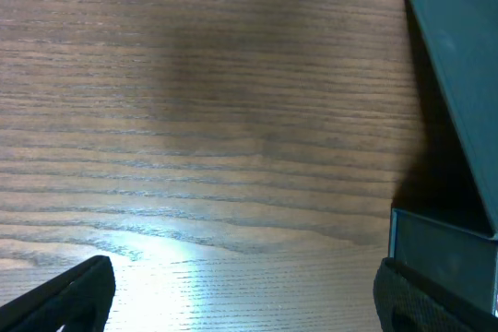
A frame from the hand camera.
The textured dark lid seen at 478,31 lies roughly 0.230 metres from the fingertips.
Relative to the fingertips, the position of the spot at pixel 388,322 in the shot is lower.
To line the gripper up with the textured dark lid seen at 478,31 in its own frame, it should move 0.161 metres to the right and 0.066 metres up.
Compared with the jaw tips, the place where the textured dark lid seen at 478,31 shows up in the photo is higher.
